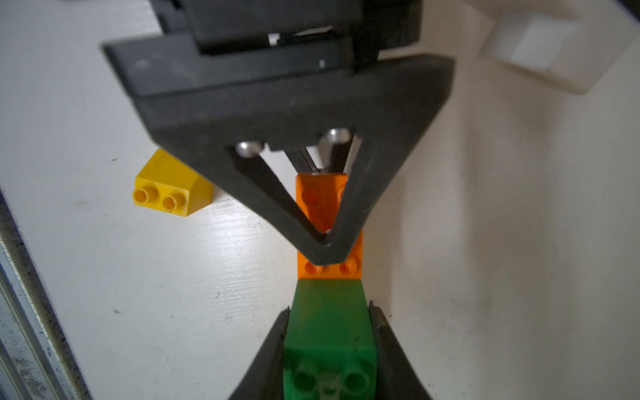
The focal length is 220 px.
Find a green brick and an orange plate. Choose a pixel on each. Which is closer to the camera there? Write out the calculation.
Green brick: pixel (330, 342), depth ~ 7.4 cm
Orange plate: pixel (321, 188), depth ~ 9.8 cm
Depths: 7.4 < 9.8
Closer: green brick
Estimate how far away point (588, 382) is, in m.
0.20
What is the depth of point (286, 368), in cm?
7.4
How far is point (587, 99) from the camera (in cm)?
14.7
